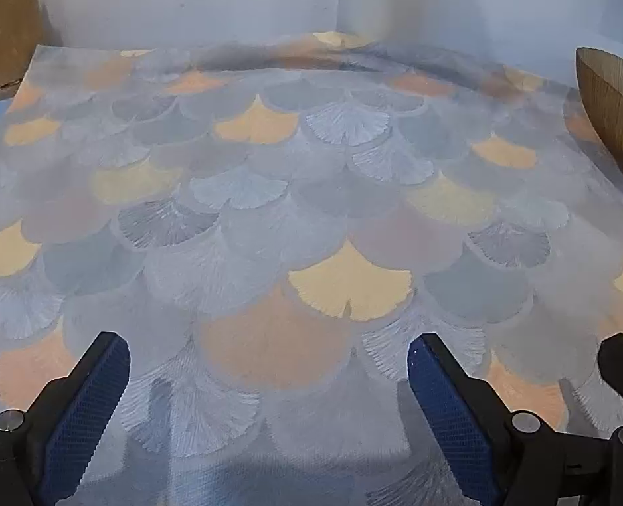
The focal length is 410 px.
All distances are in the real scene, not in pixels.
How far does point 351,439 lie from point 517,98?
346 mm

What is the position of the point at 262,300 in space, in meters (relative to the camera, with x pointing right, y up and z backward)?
(-0.021, -0.021, -0.174)

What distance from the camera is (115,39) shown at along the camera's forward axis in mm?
379

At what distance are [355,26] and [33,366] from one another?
1.095ft

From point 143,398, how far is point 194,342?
3.1 cm

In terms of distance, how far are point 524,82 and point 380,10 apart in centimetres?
16.8

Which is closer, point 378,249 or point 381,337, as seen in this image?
point 381,337

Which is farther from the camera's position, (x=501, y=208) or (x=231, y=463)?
(x=501, y=208)

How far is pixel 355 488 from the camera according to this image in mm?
121

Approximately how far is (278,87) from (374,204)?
0.130 meters

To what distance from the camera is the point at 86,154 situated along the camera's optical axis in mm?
242

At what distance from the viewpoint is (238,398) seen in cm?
14.1

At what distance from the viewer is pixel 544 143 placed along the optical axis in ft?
0.981

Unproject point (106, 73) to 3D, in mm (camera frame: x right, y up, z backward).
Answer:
(-188, 167, -318)

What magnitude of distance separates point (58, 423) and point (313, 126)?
23.7cm

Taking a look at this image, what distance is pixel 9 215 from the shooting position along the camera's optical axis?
19.6 cm

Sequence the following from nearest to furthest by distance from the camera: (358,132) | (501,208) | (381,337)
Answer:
1. (381,337)
2. (501,208)
3. (358,132)

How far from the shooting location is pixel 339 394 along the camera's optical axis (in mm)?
146

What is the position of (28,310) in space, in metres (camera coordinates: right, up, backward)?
(-0.129, -0.029, -0.154)

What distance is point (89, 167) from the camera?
0.762 ft

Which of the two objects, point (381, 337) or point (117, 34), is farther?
point (117, 34)

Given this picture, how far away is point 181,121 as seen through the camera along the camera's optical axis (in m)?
0.272

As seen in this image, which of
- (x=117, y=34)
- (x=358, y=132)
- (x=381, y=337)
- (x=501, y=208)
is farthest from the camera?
(x=117, y=34)
